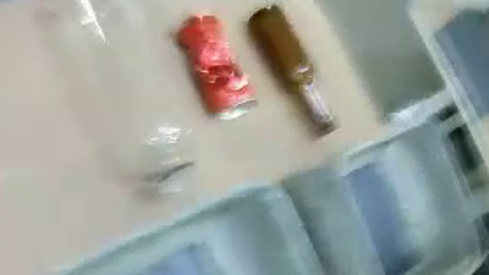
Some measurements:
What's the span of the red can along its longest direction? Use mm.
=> 132
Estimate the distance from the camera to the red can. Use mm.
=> 736
